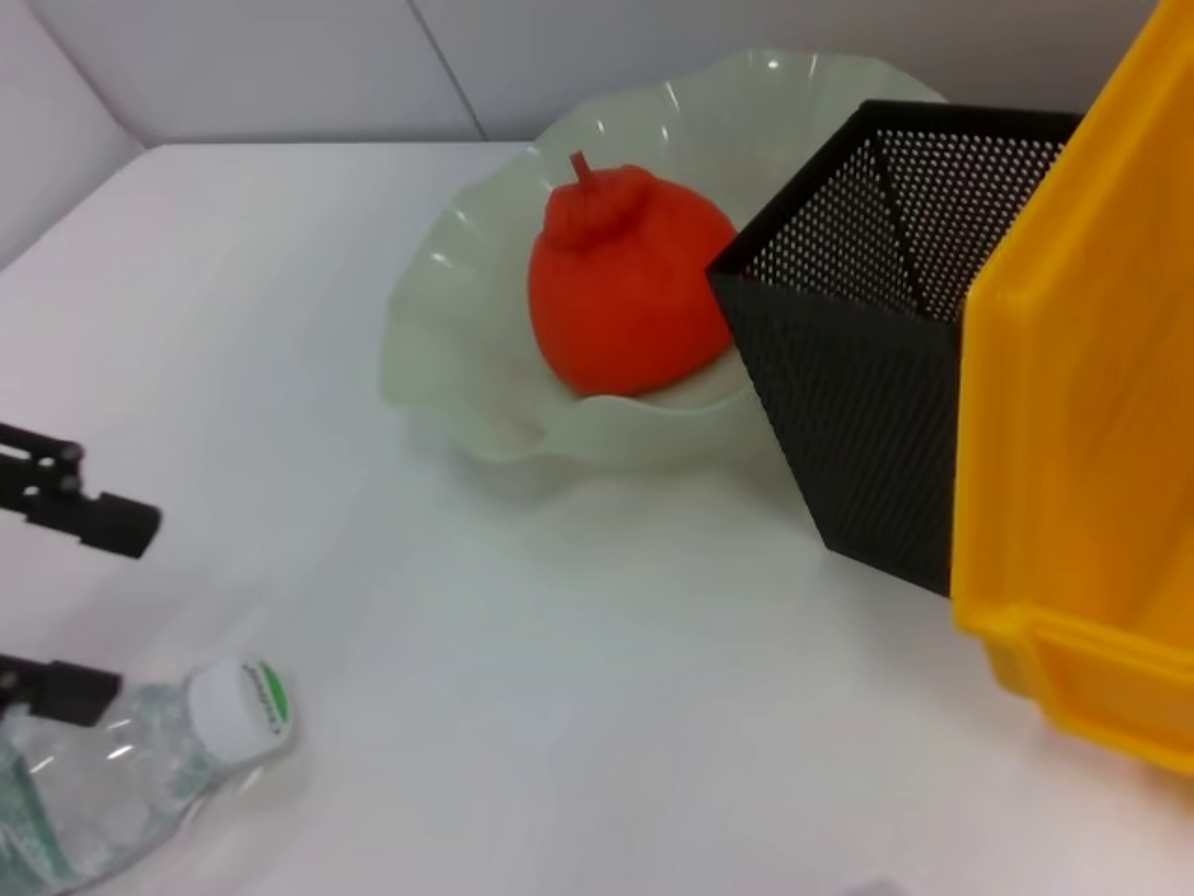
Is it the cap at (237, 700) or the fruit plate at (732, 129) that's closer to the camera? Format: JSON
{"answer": "cap"}
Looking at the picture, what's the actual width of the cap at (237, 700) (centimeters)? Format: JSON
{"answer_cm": 2.9}
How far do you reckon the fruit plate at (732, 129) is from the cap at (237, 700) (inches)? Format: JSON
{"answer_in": 11.6}
